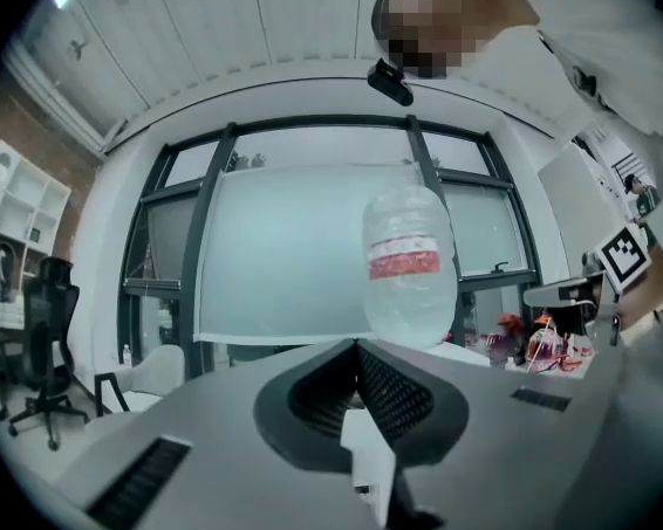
The depth at pixel (380,265) is 455 mm.
By my estimate, pixel (207,218) is 1160 mm from the camera.
Pixel (439,125) sits 1237 mm from the camera.
Measured point to point, pixel (439,125) and pixel (363,289) are 1745 mm apart.
